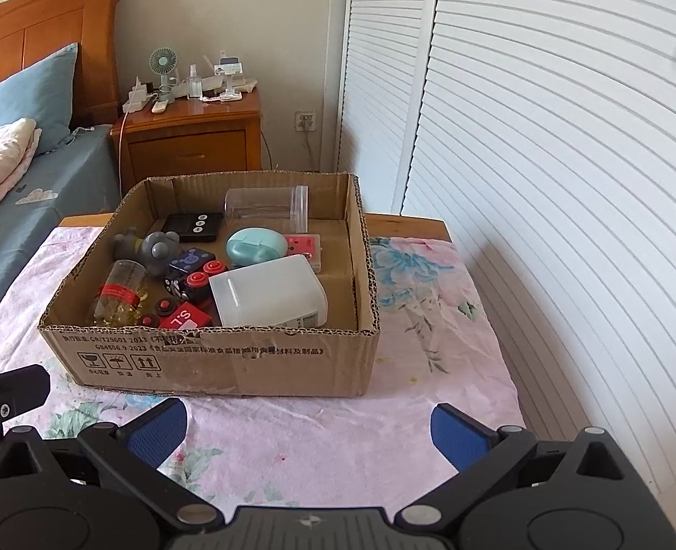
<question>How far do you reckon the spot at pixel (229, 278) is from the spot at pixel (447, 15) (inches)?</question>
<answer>23.8</answer>
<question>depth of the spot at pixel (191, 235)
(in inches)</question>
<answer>15.7</answer>
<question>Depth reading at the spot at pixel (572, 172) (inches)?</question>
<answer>14.4</answer>
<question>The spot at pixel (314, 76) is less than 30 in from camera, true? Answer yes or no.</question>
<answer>no</answer>
